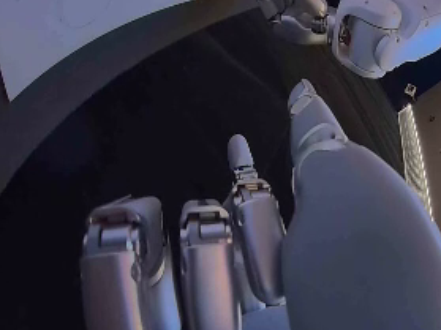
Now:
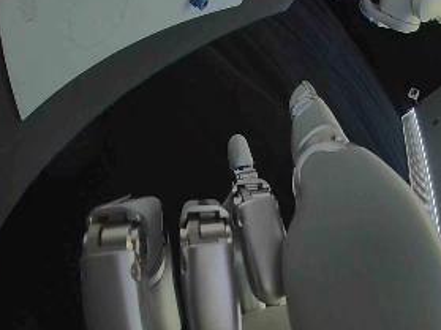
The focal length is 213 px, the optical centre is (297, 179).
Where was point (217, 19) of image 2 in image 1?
[210, 4]
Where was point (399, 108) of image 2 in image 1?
[395, 103]
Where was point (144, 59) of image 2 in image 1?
[135, 42]
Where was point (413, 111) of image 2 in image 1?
[409, 107]
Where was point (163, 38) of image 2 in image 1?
[155, 21]
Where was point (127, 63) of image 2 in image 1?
[117, 46]
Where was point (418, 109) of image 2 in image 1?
[414, 106]
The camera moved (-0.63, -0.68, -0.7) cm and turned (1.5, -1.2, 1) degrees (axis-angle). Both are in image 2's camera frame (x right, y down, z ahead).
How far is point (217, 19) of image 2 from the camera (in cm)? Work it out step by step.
Match in image 1: (210, 4)
Lens distortion: too large to triangulate
Depth by eye ≈ 36.2 cm
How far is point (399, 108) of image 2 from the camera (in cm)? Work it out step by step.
Match in image 1: (395, 103)
Lens distortion: too large to triangulate
Depth by eye ≈ 283.3 cm
